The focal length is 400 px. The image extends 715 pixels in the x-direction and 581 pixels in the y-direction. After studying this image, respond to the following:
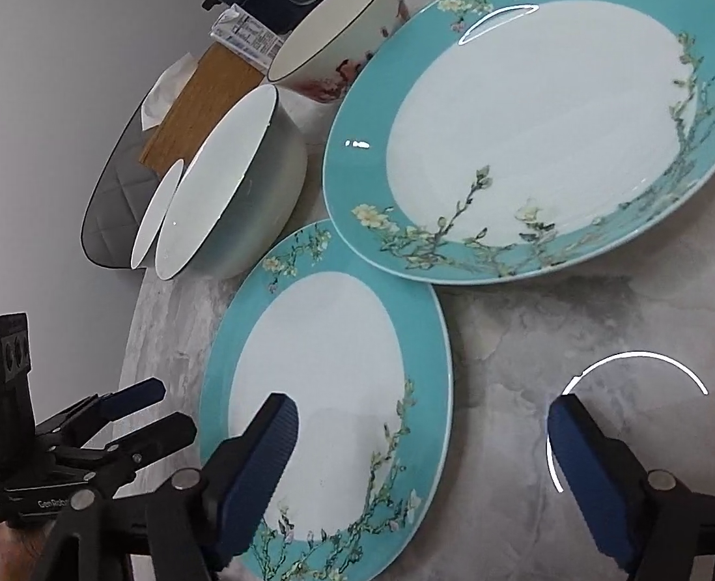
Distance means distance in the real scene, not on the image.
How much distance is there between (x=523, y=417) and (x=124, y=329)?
1026mm

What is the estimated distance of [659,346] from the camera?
91mm

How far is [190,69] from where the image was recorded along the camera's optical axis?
46.7 centimetres

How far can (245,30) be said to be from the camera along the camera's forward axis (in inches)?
16.06

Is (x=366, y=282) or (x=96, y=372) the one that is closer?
(x=366, y=282)

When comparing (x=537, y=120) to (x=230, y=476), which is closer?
(x=230, y=476)

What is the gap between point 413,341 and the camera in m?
0.153

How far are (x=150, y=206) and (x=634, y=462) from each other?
0.469 meters

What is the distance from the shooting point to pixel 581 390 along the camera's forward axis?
105 mm

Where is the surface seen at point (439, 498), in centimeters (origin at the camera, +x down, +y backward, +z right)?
(7.5, -12.6, 2.7)

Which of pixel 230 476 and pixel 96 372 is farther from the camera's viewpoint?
pixel 96 372

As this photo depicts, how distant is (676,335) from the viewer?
3.48 inches

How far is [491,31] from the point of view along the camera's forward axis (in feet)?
0.633

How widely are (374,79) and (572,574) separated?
0.825 ft

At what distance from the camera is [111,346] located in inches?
34.09

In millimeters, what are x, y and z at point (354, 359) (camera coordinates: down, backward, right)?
(31, -178, -2)

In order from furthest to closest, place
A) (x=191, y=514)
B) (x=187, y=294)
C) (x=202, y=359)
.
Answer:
(x=187, y=294) → (x=202, y=359) → (x=191, y=514)

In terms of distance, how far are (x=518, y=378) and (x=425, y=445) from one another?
40mm

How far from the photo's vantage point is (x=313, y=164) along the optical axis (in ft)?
0.887

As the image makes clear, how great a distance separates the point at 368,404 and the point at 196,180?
0.260m

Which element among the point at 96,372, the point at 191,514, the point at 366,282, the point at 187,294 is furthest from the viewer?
the point at 96,372

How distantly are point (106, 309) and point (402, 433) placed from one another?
0.980 metres

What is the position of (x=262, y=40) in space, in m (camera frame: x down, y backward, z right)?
(-0.317, -0.427, -0.135)
